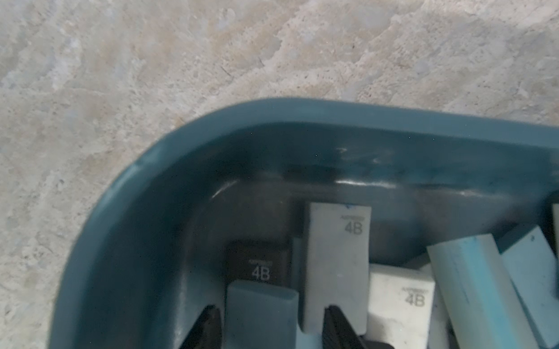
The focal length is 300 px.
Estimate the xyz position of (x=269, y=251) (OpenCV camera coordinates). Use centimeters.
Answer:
(-0.4, 2.6, 11.6)

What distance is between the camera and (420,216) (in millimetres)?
139

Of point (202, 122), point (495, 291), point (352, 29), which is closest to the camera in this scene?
point (202, 122)

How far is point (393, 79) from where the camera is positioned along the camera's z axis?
0.463 ft

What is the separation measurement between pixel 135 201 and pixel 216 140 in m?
0.021

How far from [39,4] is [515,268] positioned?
0.747ft

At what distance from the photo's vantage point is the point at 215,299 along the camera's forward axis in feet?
0.418

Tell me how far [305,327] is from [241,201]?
49 millimetres

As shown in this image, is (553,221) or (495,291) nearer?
(495,291)

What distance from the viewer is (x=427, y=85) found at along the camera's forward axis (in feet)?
0.472

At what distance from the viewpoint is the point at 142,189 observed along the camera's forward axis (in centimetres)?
6.4

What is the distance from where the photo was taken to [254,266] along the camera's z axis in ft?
0.382

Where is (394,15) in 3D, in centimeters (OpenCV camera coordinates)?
(5.5, -7.2, 14.1)

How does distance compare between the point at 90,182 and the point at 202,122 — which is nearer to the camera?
the point at 202,122

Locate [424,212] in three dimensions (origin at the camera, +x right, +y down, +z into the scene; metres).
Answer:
(0.065, 0.015, 0.139)

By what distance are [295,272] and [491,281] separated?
72 millimetres

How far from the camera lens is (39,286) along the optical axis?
0.400 ft

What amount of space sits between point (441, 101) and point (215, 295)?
13.2 centimetres

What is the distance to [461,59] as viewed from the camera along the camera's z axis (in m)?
0.147

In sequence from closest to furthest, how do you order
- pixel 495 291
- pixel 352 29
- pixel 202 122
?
pixel 202 122, pixel 495 291, pixel 352 29

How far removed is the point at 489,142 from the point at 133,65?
129 mm

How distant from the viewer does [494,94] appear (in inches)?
5.89

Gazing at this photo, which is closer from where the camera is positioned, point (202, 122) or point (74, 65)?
point (202, 122)
